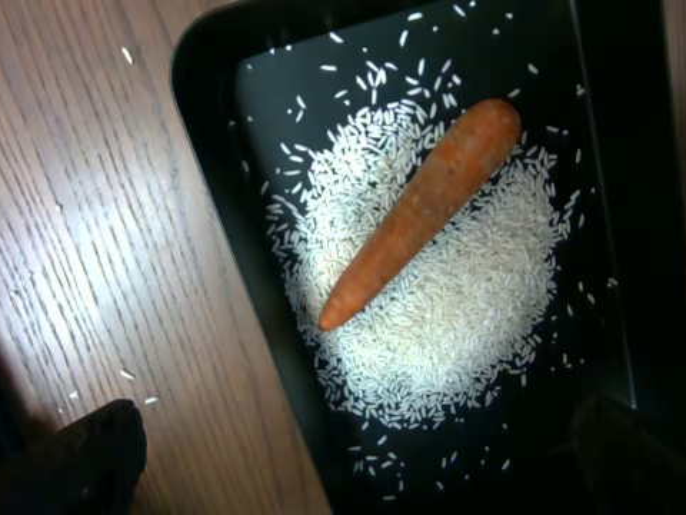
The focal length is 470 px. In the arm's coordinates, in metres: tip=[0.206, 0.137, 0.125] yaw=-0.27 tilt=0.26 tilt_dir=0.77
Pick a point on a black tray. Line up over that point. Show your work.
Black tray: at (589, 40)
Spot straight below the gripper: (318, 264)
Offset right in the picture ≈ 0.124 m
Offset up in the picture ≈ 0.103 m
Picture right, in the arm's axes = (cos(yaw), sin(yaw)) = (cos(-0.27), sin(-0.27)) = (0.964, -0.267)
Picture up, in the arm's axes = (-sin(yaw), cos(yaw)) = (0.267, 0.964)
Move = offset right · picture right + offset up · picture up = 0.124 · (0.964, -0.267) + 0.103 · (0.267, 0.964) = (0.147, 0.066) m
Target = tip + move = (0.206, 0.137) + (0.147, 0.066) = (0.353, 0.203) m
Distance to move = √(0.147² + 0.066²) = 0.161 m
Lined up to begin with (within 0.02 m)? 0.161 ≥ 0.02, so no
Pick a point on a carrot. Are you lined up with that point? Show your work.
Carrot: at (469, 155)
Spot straight below the gripper: (318, 264)
Offset right in the picture ≈ 0.063 m
Offset up in the picture ≈ 0.052 m
Picture right, in the arm's axes = (cos(yaw), sin(yaw)) = (cos(-0.27), sin(-0.27)) = (0.964, -0.267)
Picture up, in the arm's axes = (-sin(yaw), cos(yaw)) = (0.267, 0.964)
Move = offset right · picture right + offset up · picture up = 0.063 · (0.964, -0.267) + 0.052 · (0.267, 0.964) = (0.075, 0.033) m
Target = tip + move = (0.206, 0.137) + (0.075, 0.033) = (0.281, 0.170) m
Distance to move = √(0.075² + 0.033²) = 0.082 m
Lined up (within 0.02 m)? 0.082 ≥ 0.02, so no
